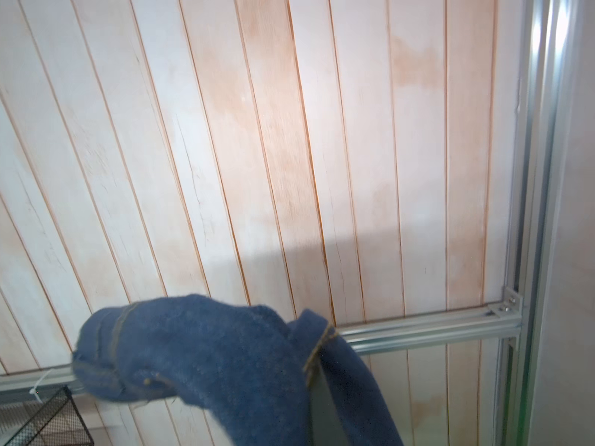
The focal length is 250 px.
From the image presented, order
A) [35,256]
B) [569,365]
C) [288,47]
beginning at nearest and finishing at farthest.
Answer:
[288,47] < [569,365] < [35,256]

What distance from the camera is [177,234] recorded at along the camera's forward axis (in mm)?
389

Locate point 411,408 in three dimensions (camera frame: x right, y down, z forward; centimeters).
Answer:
(21.0, 31.9, 46.4)

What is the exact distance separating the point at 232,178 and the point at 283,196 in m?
0.077

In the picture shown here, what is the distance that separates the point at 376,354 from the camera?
434 millimetres

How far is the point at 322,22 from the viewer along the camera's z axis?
0.305 meters

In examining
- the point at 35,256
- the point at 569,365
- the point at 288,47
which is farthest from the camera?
the point at 35,256

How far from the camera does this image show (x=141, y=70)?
0.325 meters

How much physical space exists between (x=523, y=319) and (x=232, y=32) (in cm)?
56.7

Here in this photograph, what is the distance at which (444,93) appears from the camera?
327 millimetres

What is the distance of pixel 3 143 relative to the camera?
355mm

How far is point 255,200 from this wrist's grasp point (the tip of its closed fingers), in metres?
0.295

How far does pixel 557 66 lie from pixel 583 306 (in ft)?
0.915

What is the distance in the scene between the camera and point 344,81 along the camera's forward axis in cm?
32.4

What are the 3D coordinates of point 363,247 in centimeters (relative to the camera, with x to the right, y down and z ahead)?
(10.3, 3.5, 38.9)

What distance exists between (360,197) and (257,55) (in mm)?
224

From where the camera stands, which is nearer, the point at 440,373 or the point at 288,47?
the point at 288,47

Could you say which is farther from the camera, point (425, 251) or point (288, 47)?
point (425, 251)

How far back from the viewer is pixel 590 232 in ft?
0.978

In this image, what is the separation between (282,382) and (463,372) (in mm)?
507

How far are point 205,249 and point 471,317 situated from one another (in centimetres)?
44.1

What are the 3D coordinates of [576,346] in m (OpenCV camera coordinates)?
(0.375, 0.154, 0.337)

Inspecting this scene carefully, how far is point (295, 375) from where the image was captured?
73 mm

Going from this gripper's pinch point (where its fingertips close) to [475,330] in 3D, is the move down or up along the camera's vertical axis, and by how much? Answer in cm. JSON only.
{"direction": "down", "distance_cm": 10.9}

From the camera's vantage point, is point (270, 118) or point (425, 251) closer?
point (270, 118)

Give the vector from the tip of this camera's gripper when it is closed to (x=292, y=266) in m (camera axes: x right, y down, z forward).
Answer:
(-0.009, 0.015, 0.305)

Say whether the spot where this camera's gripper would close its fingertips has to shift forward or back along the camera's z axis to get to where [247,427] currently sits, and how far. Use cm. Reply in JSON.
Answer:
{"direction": "back", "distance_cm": 3.0}
